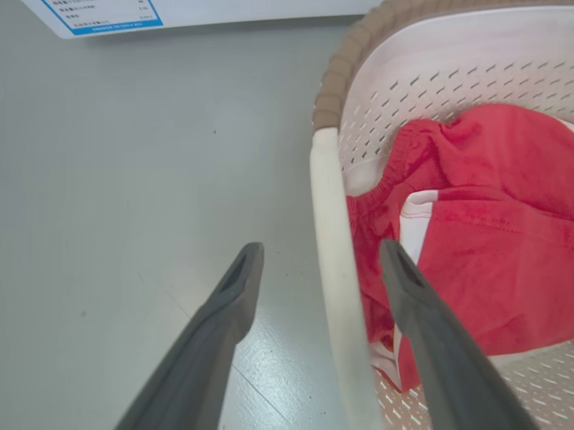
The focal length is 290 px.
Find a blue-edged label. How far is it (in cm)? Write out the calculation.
Pixel: (89, 17)
Opposite edges: (57, 17), (159, 17)
Size in pixels = 159 − 57 = 102 px
Physical size ≈ 6.2 cm
Distance from the camera = focal length × physical size / size in pixels = 290 × 6.2 / 102 = 17.6 cm
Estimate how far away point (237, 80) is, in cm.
25.1
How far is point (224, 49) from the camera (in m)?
0.251
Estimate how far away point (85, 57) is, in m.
0.238
